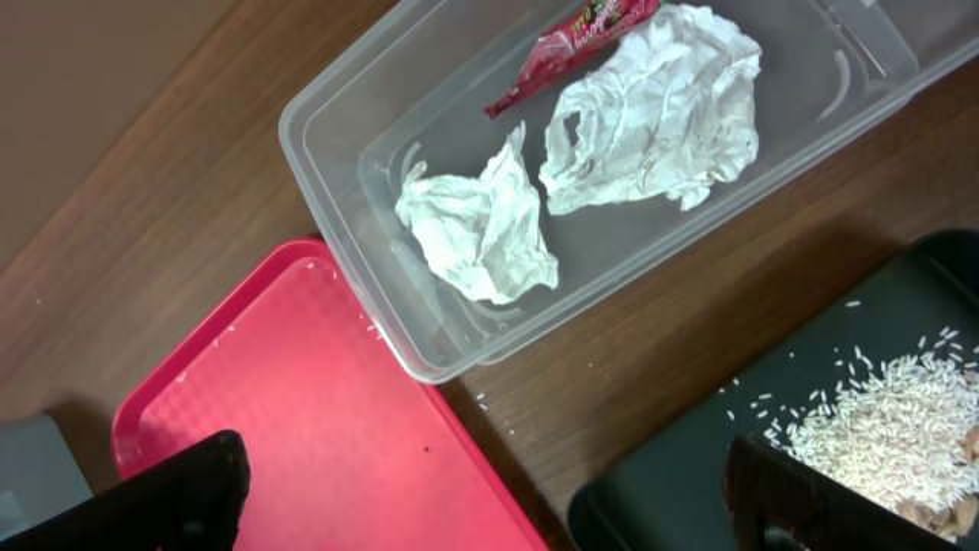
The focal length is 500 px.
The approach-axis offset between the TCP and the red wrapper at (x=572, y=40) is 28 cm.
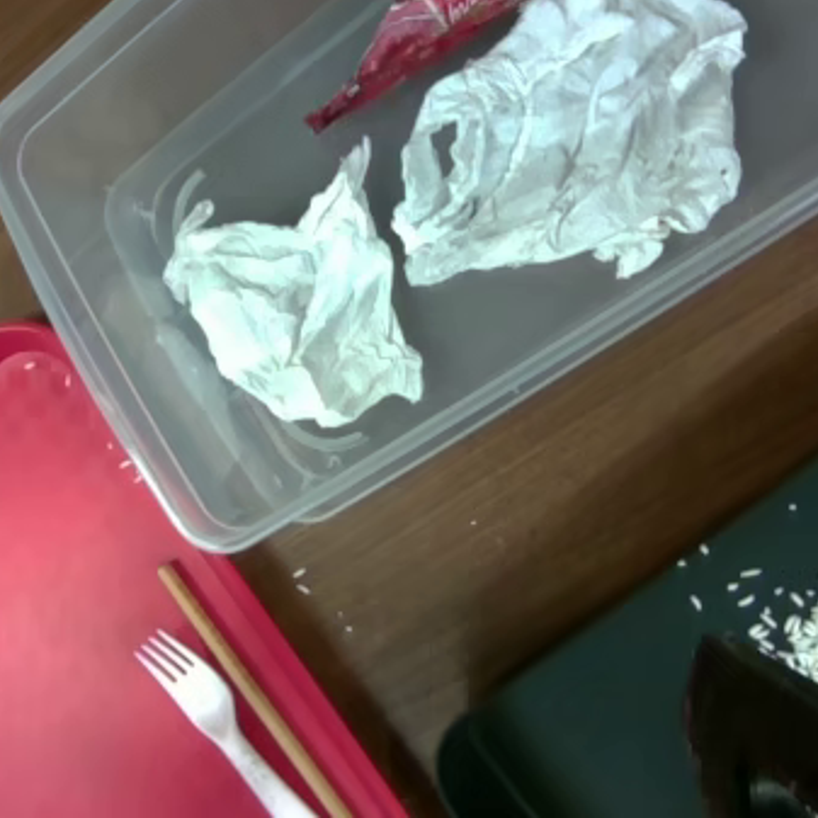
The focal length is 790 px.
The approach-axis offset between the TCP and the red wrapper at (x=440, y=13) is 28 cm.
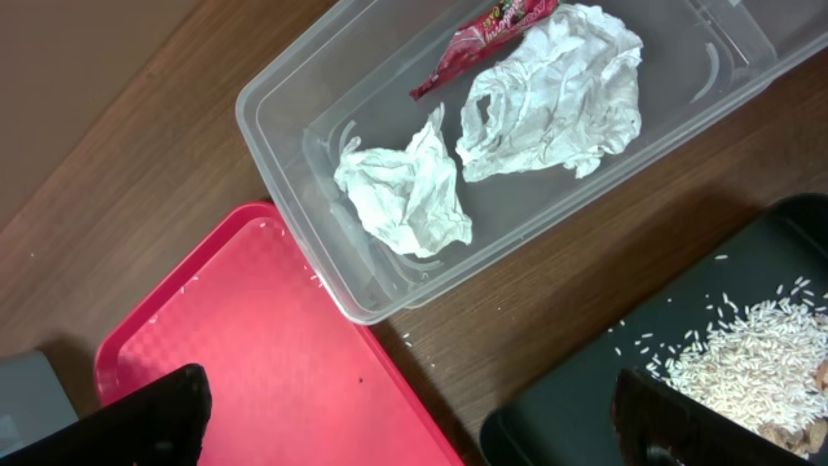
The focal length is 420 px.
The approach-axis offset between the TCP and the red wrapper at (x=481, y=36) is 28 cm.
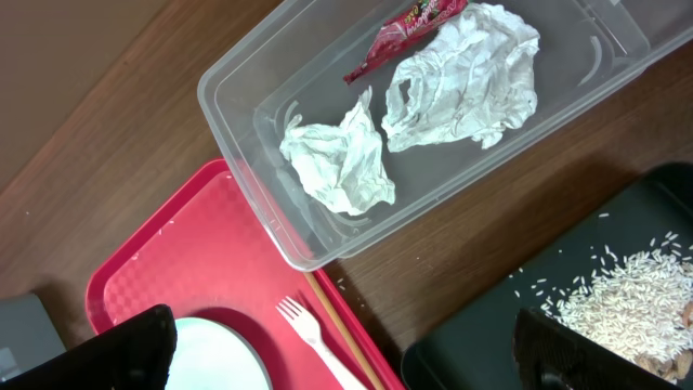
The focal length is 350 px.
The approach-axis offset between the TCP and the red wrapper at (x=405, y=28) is 28 cm.
